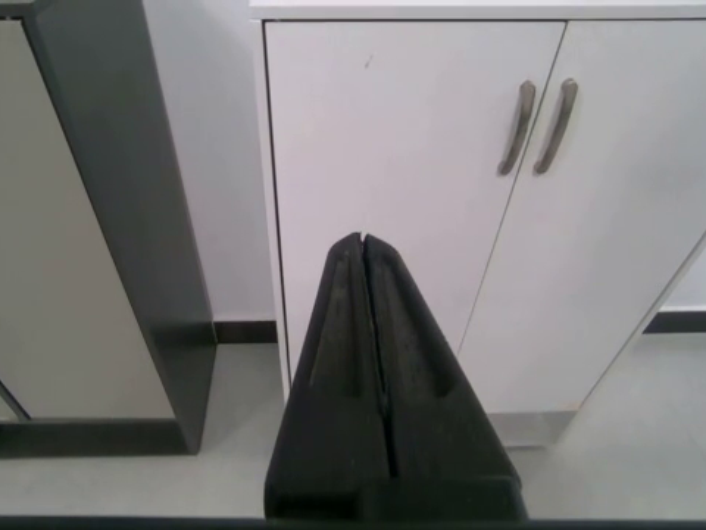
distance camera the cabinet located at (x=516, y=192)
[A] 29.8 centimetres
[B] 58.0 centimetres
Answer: B
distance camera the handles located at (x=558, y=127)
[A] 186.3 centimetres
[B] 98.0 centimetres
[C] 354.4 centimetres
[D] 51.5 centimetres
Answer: D
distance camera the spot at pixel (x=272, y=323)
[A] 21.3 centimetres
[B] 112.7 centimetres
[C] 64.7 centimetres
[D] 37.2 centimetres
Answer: B
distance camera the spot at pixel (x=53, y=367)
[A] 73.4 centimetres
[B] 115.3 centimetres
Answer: A
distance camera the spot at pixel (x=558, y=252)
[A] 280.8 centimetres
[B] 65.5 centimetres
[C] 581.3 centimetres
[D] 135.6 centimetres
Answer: B
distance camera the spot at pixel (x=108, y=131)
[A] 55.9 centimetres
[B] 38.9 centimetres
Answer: A
